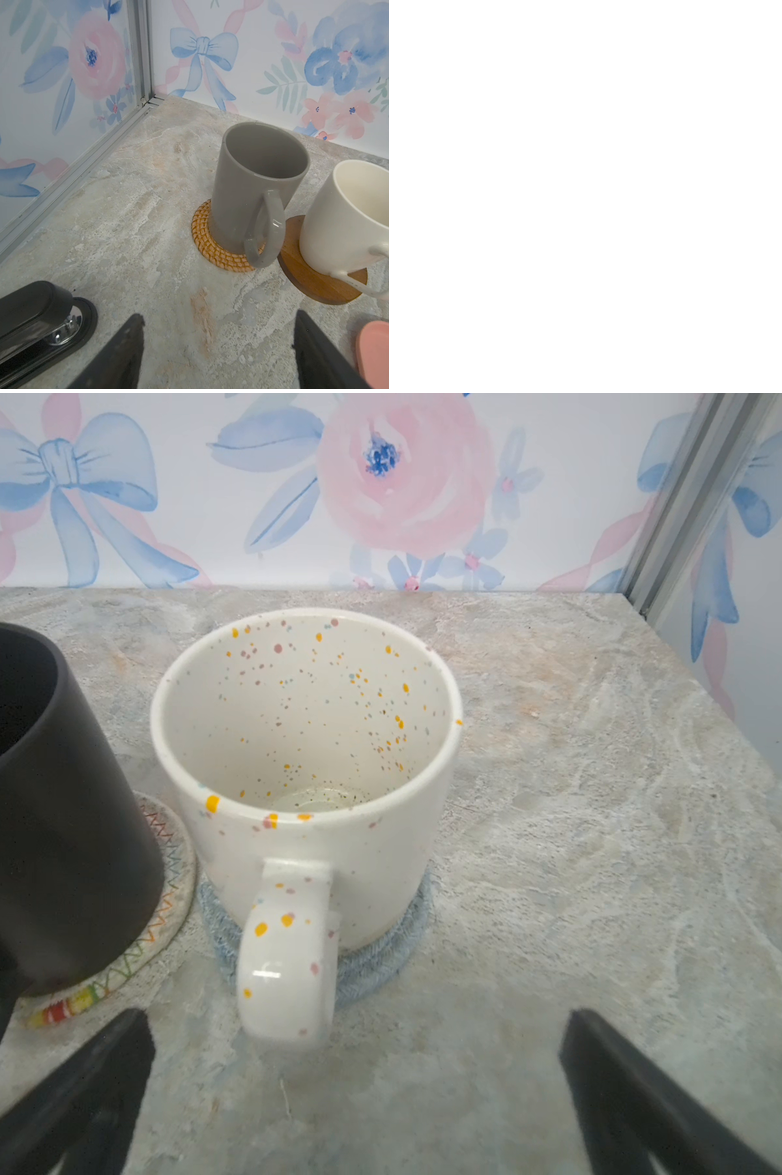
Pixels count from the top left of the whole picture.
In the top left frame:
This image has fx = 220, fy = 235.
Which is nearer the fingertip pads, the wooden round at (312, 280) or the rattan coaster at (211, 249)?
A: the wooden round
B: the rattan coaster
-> B: the rattan coaster
